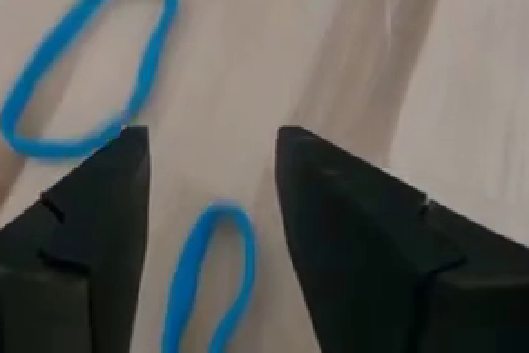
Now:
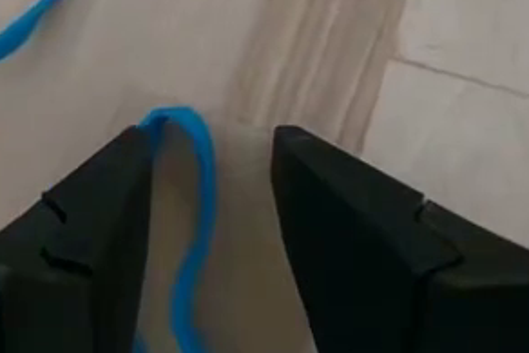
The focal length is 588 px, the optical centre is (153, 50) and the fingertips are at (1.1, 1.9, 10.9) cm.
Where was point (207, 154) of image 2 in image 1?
[248, 240]
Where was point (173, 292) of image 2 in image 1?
[211, 342]
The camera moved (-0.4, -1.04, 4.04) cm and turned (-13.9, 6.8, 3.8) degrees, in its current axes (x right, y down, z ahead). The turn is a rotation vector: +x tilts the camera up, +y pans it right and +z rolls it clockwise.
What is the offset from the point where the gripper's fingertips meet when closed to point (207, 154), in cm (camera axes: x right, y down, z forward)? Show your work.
Match in image 1: (248, 240)
Lens distortion: small
Corrected for the turn = (248, 240) rotated by (13.9, -6.8, -3.8) degrees = (182, 86)
Disparity in y = 86 - 154 = -68 px
Pixels from centre = 86 - 50 = 36 px
Depth = (focal length × move down - pixels from centre × move ahead) / disparity = (588 × (-1.04) - 36 × 4.04) / (-68) = (-611.52 - 145.44) / (-68) = -756.96 / (-68) = 11.1 cm
Right of the camera = (x - centre x) × depth / focal length = (207 - 153) × 11.1 / 588 = 1.0 cm
Down from the camera = (y - centre y) × depth / focal length = (154 - 50) × 11.1 / 588 = 2.0 cm
Offset = (right, down, depth) - fingertips = (1.0, 2.0, 11.1) - (1.1, 1.9, 10.9) = (-0.1, 0.1, 0.2) cm
Would the fingertips close on that exact spot? yes
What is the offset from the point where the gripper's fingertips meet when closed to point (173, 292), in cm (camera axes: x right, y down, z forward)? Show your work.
Match in image 1: (211, 342)
Lens distortion: small
Corrected for the turn = (211, 342) rotated by (13.9, -6.8, -3.8) degrees = (152, 178)
Disparity in y = 178 - 292 = -114 px
Pixels from centre = 178 - 50 = 128 px
Depth = (focal length × move down - pixels from centre × move ahead) / disparity = (588 × (-1.04) - 128 × 4.04) / (-114) = (-611.52 - 517.12) / (-114) = -1128.64 / (-114) = 9.9 cm
Right of the camera = (x - centre x) × depth / focal length = (173 - 153) × 9.9 / 588 = 0.3 cm
Down from the camera = (y - centre y) × depth / focal length = (292 - 50) × 9.9 / 588 = 4.1 cm
Offset = (right, down, depth) - fingertips = (0.3, 4.1, 9.9) - (1.1, 1.9, 10.9) = (-0.8, 2.2, -1.0) cm
Would the fingertips close on that exact spot? maybe
